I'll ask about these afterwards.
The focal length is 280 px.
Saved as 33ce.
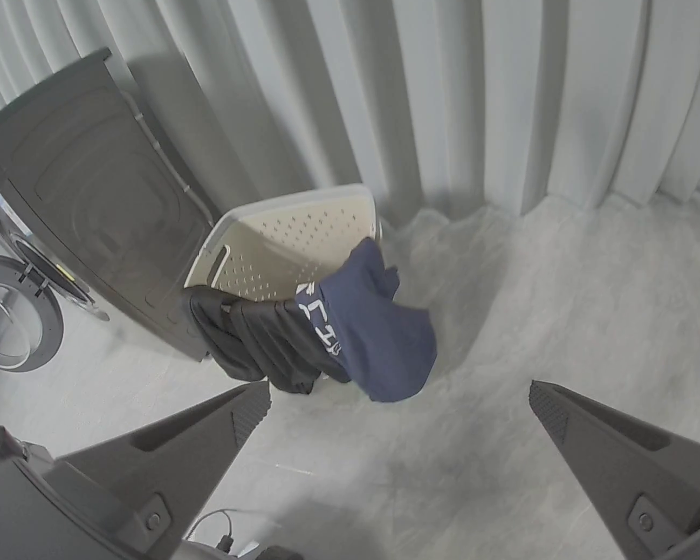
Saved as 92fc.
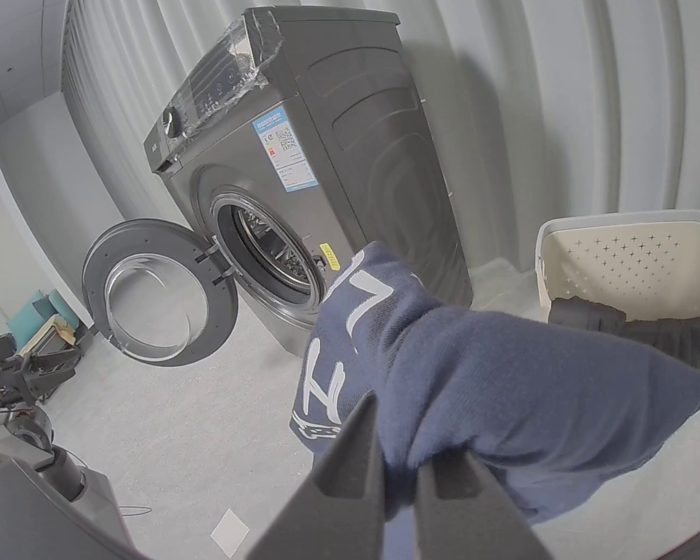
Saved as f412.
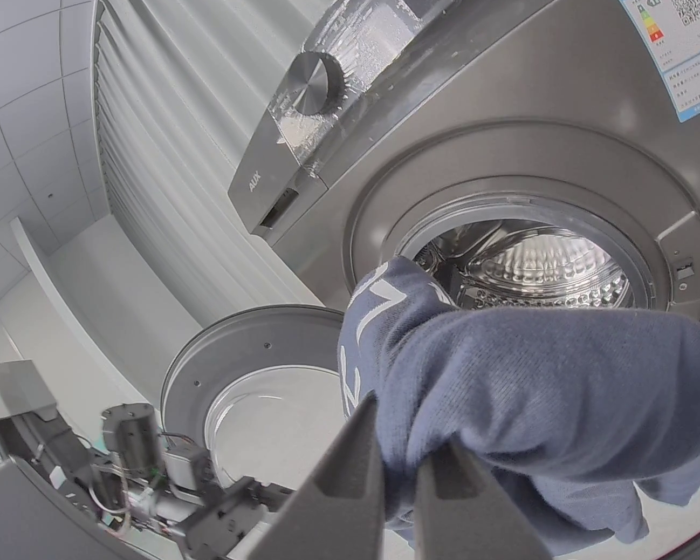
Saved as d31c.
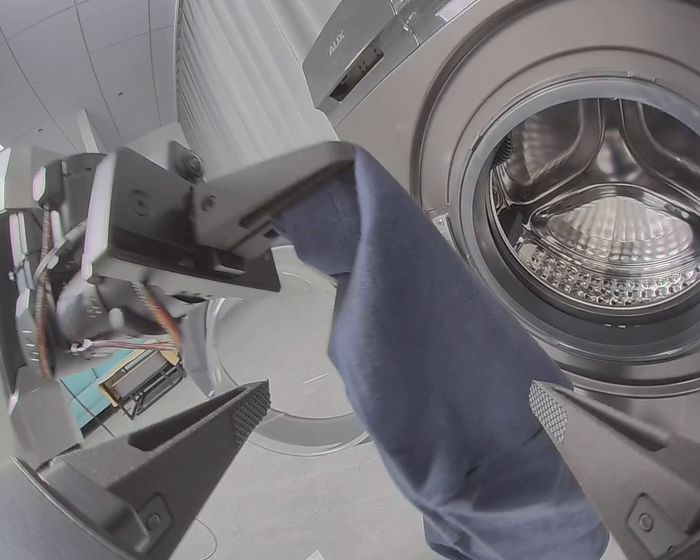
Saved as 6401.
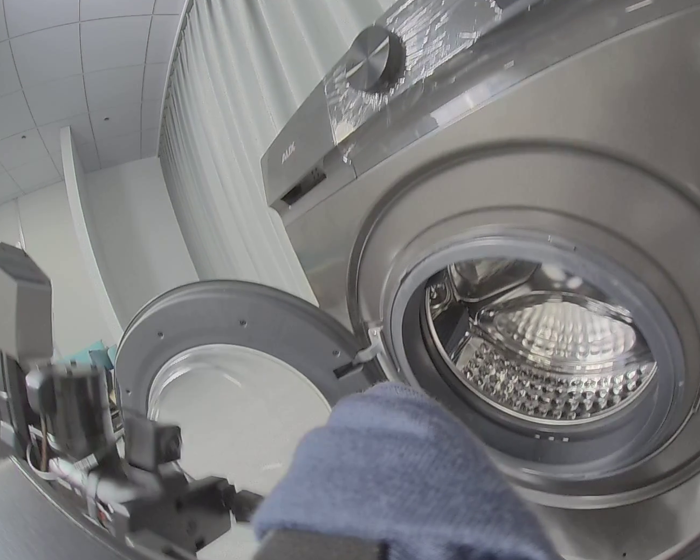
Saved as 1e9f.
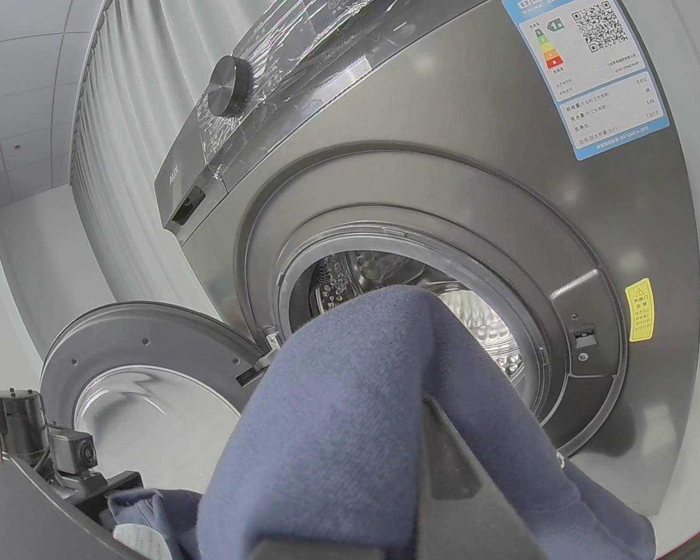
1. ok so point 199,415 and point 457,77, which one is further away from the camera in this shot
Point 199,415, it's more distant.
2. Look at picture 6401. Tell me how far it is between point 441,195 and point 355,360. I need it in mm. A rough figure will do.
258 mm
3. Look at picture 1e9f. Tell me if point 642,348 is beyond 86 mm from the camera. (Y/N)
Y
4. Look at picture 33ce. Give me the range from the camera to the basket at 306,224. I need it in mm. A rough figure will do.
About 646 mm.
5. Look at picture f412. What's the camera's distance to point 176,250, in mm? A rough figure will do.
Around 2426 mm.
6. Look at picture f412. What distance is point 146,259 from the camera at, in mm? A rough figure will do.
That's 3645 mm.
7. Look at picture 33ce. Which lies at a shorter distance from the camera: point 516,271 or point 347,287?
Pretty sure it's point 347,287.
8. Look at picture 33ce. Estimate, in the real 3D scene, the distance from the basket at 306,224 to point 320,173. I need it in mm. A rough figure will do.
They're about 226 mm apart.
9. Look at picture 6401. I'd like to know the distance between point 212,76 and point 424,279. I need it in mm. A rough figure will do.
~2077 mm
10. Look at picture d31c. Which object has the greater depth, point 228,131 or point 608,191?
My answer is point 228,131.
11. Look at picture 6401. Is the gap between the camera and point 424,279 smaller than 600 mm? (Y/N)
Y
